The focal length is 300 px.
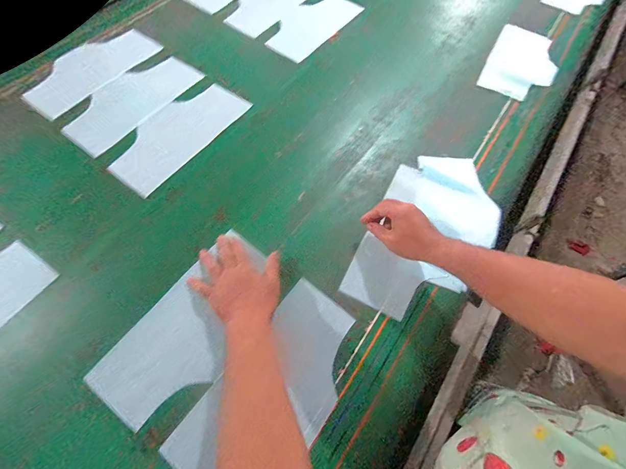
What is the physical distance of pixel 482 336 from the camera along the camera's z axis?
535 mm

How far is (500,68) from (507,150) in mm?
299

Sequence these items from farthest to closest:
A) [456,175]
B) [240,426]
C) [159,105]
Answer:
1. [159,105]
2. [456,175]
3. [240,426]

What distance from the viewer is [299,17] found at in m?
0.95

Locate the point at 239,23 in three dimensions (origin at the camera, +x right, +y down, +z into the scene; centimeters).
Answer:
(-22.6, -64.9, 92.2)

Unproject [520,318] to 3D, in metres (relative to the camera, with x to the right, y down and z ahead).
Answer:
(0.287, 0.117, 0.417)

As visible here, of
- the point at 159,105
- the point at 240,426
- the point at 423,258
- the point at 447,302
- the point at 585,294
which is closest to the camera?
the point at 240,426

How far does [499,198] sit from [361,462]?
1.886ft

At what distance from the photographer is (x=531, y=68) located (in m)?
0.88

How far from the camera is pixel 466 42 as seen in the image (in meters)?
0.86

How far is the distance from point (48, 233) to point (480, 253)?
2.556 feet

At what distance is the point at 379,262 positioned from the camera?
1.892ft

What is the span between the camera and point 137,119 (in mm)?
714

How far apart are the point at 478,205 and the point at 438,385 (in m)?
0.37

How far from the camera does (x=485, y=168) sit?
68.0cm

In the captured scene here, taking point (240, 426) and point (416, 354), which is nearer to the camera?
point (240, 426)

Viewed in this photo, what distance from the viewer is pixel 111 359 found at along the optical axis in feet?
1.63

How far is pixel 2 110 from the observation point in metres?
0.72

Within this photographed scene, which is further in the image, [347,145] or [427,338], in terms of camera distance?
[347,145]

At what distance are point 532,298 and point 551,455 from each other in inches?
7.21

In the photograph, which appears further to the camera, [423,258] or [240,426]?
[423,258]

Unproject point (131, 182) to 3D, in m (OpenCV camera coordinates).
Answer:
(-0.381, -0.109, 0.631)

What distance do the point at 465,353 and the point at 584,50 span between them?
1.00 m
